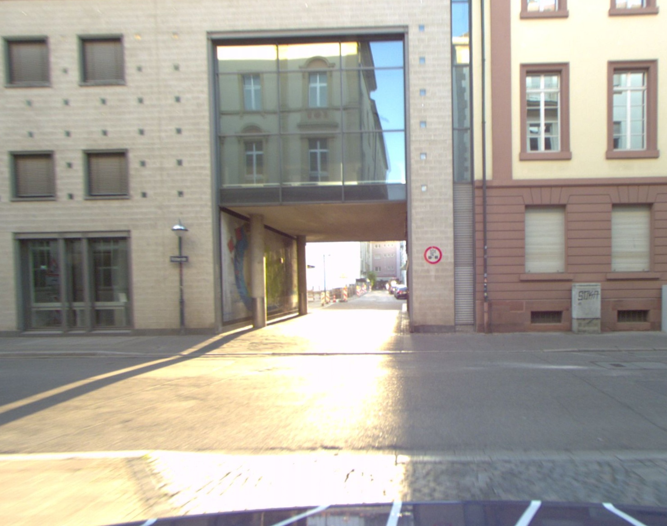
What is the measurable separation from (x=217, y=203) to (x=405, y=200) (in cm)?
608

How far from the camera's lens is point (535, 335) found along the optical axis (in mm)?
11818

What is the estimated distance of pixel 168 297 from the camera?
46.3 feet

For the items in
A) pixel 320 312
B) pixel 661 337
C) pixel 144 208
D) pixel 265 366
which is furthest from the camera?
pixel 320 312

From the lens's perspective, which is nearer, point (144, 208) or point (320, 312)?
point (144, 208)

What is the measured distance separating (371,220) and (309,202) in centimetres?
358

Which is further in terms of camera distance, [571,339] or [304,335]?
[304,335]

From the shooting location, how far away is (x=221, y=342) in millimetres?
13284

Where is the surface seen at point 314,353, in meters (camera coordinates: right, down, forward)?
(-0.47, 2.45, 11.00)

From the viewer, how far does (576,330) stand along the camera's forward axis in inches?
445

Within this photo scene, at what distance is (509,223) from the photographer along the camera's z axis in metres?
12.2

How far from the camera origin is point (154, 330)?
14533 millimetres

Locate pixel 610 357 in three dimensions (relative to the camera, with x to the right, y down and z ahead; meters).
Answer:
(6.90, 2.35, 9.15)

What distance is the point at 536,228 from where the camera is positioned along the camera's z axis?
1227 cm

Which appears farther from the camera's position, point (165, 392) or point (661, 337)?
point (661, 337)

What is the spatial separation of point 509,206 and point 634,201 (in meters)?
3.82

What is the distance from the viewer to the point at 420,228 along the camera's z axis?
42.8ft

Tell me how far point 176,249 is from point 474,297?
964cm

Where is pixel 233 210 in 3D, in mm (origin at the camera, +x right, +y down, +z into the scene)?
(-3238, -1686, 14581)

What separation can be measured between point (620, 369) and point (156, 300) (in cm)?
1369

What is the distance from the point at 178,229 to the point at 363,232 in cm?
935

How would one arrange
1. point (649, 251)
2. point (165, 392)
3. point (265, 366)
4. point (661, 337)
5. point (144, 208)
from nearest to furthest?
point (165, 392), point (265, 366), point (661, 337), point (649, 251), point (144, 208)

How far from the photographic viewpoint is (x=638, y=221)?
11667 millimetres
